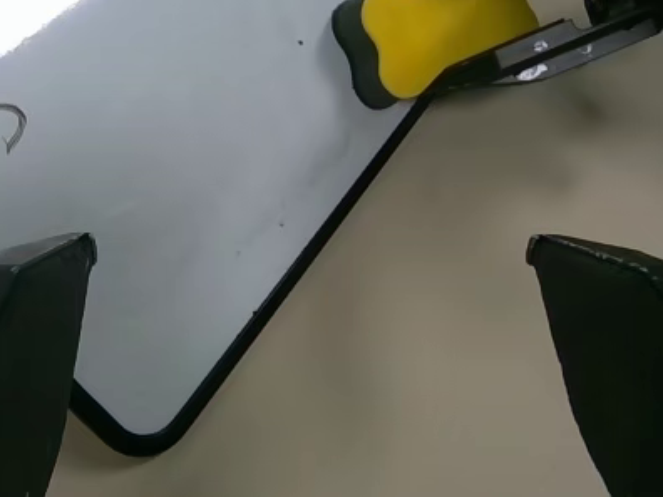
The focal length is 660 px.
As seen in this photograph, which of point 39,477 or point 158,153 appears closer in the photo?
point 39,477

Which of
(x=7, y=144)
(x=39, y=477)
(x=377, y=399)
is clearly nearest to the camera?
(x=39, y=477)

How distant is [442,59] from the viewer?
206 mm

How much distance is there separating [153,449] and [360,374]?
0.200 feet

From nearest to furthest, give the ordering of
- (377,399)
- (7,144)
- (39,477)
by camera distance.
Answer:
1. (39,477)
2. (7,144)
3. (377,399)

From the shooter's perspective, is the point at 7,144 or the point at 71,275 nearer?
the point at 71,275

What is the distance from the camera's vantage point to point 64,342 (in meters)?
0.087

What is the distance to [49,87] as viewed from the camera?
0.440 feet

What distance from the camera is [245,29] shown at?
17.4 centimetres

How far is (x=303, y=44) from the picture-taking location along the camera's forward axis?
189 millimetres

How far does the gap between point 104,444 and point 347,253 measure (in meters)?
0.090

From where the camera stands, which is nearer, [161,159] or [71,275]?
[71,275]

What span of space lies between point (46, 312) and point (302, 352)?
0.112 metres

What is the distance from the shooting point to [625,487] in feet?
0.280

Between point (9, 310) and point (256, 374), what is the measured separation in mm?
117

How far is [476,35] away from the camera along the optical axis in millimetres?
208

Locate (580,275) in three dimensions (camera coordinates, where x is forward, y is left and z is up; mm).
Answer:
(96, -34, -4)

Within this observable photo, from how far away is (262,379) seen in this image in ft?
0.591

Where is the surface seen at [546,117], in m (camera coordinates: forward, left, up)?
(0.247, -0.078, 0.048)

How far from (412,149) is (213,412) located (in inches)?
4.46

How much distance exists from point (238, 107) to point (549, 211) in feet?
0.378

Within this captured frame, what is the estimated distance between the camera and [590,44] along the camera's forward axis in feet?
0.668

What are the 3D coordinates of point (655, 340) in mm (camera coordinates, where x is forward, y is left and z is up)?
(78, -36, -10)
